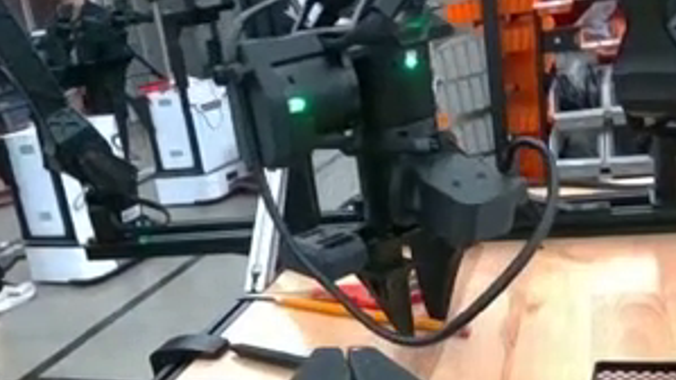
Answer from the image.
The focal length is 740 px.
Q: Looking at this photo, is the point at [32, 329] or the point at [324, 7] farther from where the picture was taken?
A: the point at [32, 329]
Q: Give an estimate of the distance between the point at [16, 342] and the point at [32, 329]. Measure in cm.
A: 13cm
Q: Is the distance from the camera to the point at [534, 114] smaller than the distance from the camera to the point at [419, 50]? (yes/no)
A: no
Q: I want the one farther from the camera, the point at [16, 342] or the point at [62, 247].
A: the point at [62, 247]
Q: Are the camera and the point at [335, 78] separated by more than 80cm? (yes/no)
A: no
